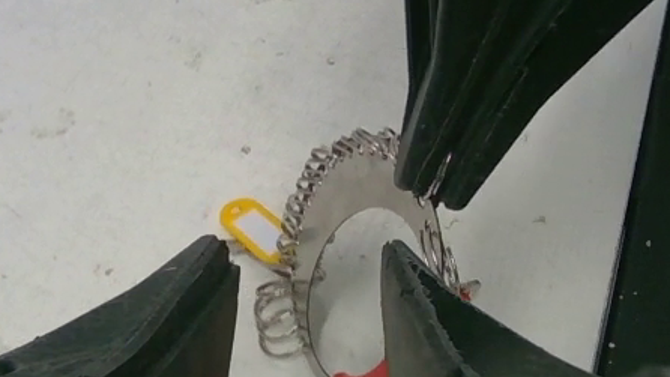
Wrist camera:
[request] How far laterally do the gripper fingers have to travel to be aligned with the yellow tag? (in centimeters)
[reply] Close to 3.5cm to the left.
